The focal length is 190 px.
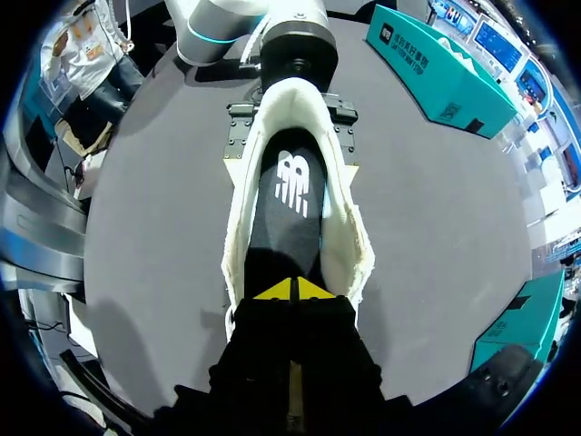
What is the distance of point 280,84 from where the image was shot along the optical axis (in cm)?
9.5

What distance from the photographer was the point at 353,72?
11.77 inches

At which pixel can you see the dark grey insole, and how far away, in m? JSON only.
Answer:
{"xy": [291, 208], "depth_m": 0.162}

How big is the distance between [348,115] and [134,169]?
29.7 centimetres

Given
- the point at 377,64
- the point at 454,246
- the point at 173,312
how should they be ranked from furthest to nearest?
the point at 377,64, the point at 454,246, the point at 173,312

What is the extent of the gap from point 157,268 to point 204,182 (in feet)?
0.385

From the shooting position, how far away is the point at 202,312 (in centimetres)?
16.2

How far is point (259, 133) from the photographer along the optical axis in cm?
12.0

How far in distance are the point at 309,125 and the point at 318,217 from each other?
75 millimetres

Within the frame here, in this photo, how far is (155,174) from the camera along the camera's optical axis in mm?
211

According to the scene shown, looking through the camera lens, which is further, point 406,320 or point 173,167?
point 173,167

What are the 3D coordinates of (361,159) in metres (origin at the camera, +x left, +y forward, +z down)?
(-0.087, 0.227, -0.063)

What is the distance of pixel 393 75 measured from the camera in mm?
311

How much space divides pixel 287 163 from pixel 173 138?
0.628 ft

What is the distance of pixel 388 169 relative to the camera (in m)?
0.224

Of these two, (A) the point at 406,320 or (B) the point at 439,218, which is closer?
(A) the point at 406,320

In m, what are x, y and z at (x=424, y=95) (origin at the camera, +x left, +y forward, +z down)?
(-0.252, 0.256, -0.218)

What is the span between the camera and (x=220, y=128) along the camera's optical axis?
23.6 centimetres
